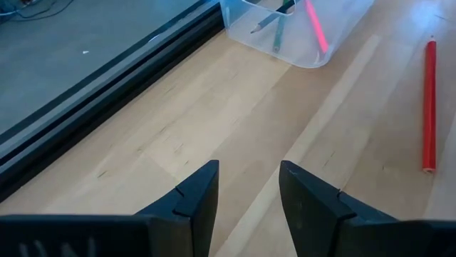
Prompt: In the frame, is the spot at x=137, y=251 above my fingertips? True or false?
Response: false

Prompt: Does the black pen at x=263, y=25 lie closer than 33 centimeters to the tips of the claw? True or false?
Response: true

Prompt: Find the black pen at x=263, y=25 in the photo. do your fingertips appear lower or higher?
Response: lower

